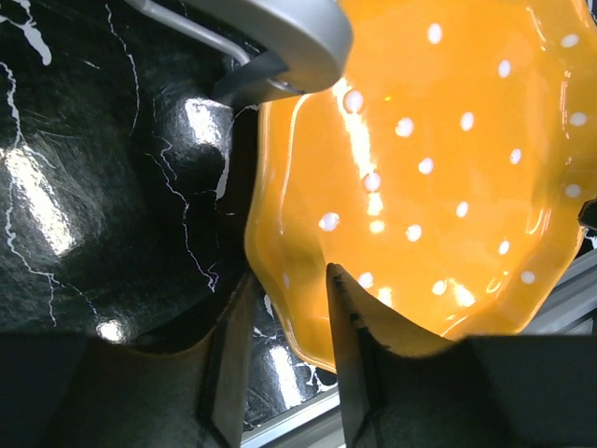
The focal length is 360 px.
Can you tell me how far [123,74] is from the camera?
11.9cm

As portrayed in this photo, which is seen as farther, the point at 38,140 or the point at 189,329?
the point at 38,140

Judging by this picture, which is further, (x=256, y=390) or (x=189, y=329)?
(x=256, y=390)

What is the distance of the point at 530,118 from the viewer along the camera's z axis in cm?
18.1

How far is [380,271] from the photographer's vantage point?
0.170 metres

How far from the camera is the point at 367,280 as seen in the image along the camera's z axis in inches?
6.66

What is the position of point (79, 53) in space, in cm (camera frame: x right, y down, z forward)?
(-6.9, -5.4, 11.3)

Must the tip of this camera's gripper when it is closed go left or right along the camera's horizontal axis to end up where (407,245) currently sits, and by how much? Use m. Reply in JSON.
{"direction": "right", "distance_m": 0.053}

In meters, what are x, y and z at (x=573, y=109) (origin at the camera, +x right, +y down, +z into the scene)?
(0.139, -0.060, 0.183)

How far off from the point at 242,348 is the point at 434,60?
0.445 ft

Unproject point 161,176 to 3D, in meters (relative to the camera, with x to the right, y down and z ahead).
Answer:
(-0.050, -0.018, 0.132)

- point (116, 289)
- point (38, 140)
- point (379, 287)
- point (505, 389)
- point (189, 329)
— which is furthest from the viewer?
point (379, 287)

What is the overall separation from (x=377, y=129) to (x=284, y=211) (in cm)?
5.2

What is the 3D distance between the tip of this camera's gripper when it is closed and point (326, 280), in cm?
1.3

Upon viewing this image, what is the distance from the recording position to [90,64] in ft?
0.376

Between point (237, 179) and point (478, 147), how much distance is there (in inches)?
4.57

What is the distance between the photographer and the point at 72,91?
115 mm

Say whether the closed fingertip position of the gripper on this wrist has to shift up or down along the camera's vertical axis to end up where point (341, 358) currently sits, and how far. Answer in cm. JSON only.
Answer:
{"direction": "down", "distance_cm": 1.7}

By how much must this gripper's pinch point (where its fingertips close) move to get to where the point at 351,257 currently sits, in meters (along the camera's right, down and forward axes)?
(0.025, -0.006, 0.012)

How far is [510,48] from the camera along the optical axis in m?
0.164

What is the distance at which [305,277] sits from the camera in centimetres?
15.1

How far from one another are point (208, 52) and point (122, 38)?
1.07 inches

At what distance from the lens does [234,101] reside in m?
0.120

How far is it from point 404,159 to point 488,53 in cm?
6.1

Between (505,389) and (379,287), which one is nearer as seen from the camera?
(505,389)

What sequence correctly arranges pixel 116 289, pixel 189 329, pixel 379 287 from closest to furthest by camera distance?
pixel 189 329 → pixel 116 289 → pixel 379 287

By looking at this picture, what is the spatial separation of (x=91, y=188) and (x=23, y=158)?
0.021 m
